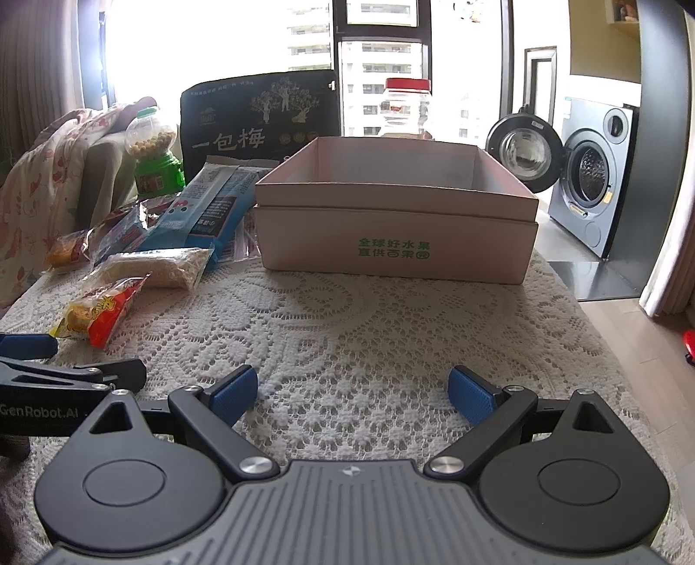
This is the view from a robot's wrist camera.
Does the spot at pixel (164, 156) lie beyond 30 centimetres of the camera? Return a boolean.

true

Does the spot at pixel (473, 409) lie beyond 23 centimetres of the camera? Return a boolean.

false

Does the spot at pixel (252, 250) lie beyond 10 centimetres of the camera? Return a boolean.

true

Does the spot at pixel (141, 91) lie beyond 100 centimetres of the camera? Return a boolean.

true

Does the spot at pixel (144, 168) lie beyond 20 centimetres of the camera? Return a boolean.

true

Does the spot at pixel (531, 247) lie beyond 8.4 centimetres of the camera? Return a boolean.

true

